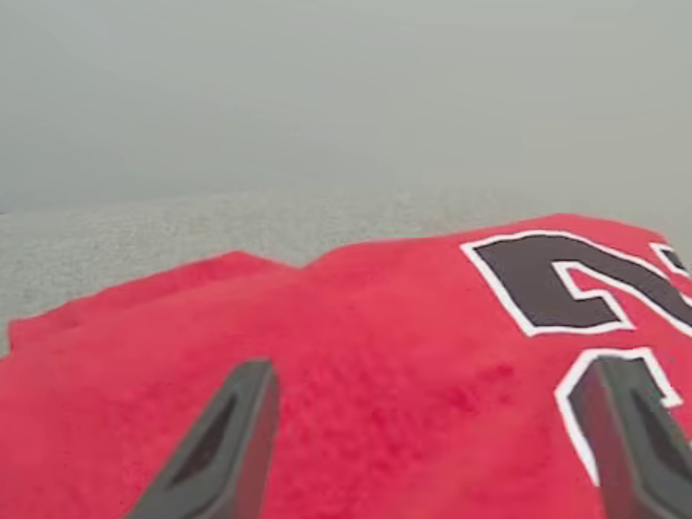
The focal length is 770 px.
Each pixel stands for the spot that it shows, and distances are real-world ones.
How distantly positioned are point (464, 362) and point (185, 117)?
0.528m

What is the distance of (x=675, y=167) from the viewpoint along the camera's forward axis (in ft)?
2.379

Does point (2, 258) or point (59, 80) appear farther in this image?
point (59, 80)

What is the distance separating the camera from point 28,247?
334 millimetres

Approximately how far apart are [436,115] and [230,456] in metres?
0.604

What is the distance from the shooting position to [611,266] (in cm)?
18.7

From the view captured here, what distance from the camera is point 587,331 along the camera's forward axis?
0.164 metres

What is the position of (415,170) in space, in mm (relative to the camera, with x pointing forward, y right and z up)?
(692, 64, 82)

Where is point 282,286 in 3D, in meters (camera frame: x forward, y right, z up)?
(0.192, -0.015, -0.007)

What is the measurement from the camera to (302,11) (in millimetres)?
611

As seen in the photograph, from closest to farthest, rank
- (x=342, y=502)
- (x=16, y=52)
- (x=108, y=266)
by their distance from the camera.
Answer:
(x=342, y=502) < (x=108, y=266) < (x=16, y=52)

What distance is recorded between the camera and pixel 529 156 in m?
0.699

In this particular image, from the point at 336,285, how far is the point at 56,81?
50.3 cm

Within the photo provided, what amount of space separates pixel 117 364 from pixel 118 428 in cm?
1.8

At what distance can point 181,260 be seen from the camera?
12.55 inches

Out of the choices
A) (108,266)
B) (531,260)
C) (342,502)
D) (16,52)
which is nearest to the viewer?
(342,502)

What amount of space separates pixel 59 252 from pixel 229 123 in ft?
1.120

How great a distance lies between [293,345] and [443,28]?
1.675 feet

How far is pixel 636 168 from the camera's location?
72.1 centimetres

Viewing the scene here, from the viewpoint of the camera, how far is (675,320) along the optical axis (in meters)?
0.172

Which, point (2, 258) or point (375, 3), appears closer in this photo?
point (2, 258)

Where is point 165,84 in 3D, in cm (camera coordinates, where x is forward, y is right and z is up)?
(62.8, -14.0, 13.8)

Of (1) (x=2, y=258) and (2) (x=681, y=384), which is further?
(1) (x=2, y=258)
